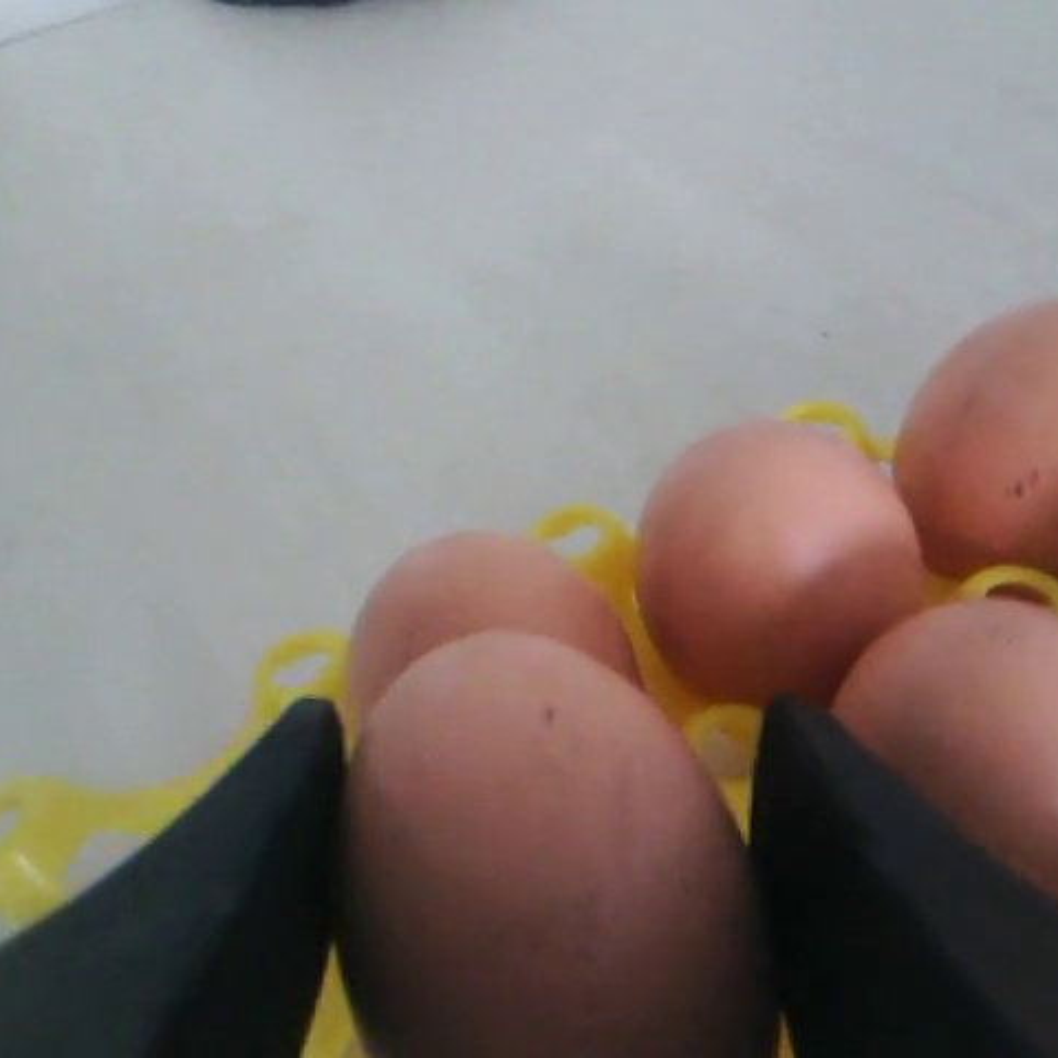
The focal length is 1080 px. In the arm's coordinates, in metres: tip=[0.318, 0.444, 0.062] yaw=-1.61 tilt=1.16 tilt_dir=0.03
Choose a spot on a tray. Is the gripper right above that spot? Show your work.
Tray: at (20, 847)
Spot straight below the gripper: (553, 772)
Gap right in the image ≈ -0.083 m
Gap up in the image ≈ 0.014 m, after correcting for the viewing angle (in raw pixels, the point is below the landing spot)
Image right, in the arm's axes = (cos(yaw), sin(yaw)) = (cos(-1.61), sin(-1.61)) = (-0.039, -0.999)
Image up, in the arm's axes = (-sin(yaw), cos(yaw)) = (0.999, -0.039)
Move = gap right × image right + gap up × image up = -0.083 × (-0.039, -0.999) + 0.014 × (0.999, -0.039) = (0.017, 0.082) m
New position = tip + move = (0.318, 0.444) + (0.017, 0.082) = (0.335, 0.526) m
Distance to move = √(0.017² + 0.082²) = 0.084 m
Lined up (within 0.02 m)? 0.084 ≥ 0.02, so no
